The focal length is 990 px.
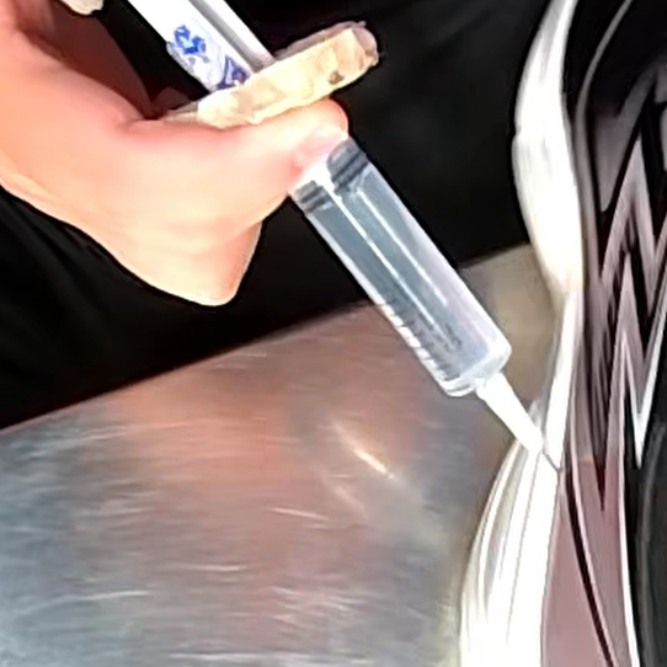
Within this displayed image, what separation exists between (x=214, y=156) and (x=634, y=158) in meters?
0.095

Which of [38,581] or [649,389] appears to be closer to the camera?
[649,389]

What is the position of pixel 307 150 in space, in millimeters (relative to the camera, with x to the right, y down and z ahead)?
(-5, -33, 175)

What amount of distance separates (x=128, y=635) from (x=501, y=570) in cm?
9.7

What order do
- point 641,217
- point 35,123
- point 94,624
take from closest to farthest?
point 35,123
point 641,217
point 94,624

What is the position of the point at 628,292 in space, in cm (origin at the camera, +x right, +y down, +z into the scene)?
(5.9, -0.9, 20.0)

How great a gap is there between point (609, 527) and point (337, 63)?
98 millimetres

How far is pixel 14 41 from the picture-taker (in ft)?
0.599

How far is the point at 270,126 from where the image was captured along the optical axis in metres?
0.170

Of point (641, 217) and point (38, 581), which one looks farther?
point (38, 581)

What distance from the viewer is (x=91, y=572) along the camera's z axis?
25.9cm

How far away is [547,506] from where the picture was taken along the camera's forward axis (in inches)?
8.41

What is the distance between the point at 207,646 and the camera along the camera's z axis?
25.4 cm

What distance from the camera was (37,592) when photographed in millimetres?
257

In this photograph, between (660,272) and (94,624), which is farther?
(94,624)

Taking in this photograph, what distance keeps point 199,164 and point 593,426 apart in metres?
0.094

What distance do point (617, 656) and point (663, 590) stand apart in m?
0.016

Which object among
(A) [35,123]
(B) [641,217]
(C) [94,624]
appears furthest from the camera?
(C) [94,624]

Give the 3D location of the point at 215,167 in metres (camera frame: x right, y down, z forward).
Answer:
(-0.021, -0.029, 0.171)

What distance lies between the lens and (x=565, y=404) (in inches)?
8.80

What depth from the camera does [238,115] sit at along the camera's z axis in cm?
16.9

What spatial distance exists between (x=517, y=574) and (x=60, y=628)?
11.7 centimetres

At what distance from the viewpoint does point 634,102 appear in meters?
0.219
